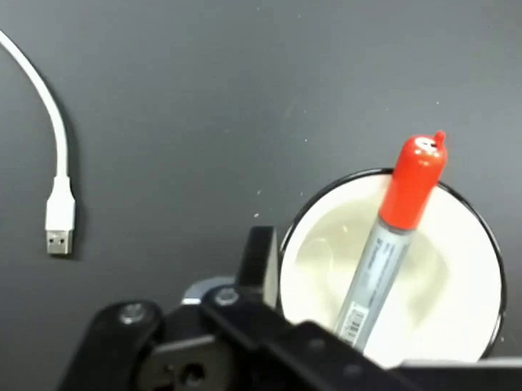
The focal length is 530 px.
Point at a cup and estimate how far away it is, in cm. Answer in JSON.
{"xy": [439, 322], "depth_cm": 20.1}
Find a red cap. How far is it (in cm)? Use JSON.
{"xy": [423, 155], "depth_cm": 17.8}
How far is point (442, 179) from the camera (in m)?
0.313
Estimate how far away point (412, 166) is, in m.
0.179
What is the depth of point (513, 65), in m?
0.335
